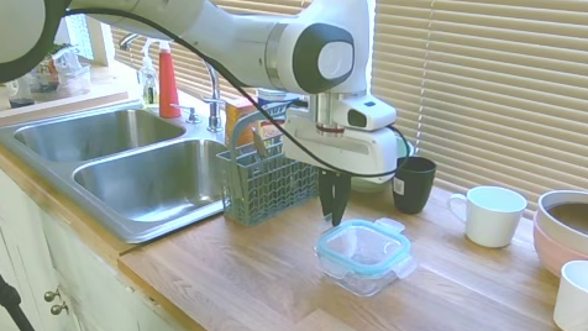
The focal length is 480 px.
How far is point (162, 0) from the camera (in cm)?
40.5
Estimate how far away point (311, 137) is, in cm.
75.7
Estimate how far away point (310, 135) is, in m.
0.757
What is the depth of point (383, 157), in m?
0.673
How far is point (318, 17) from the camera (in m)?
0.590
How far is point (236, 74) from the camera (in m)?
0.651
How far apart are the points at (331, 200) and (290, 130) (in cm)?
13.2
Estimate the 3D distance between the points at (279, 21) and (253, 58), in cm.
5.5
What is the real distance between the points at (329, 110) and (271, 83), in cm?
10.0
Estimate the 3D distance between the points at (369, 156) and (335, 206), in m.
0.121
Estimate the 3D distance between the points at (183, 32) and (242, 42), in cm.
18.2
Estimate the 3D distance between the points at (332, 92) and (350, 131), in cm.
6.0
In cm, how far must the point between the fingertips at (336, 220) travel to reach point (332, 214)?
1.9
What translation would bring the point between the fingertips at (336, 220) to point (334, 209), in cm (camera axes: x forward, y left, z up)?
-2.0, 0.5, 1.8
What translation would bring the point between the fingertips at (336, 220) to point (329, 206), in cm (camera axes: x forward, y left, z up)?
-1.5, 1.3, 2.2
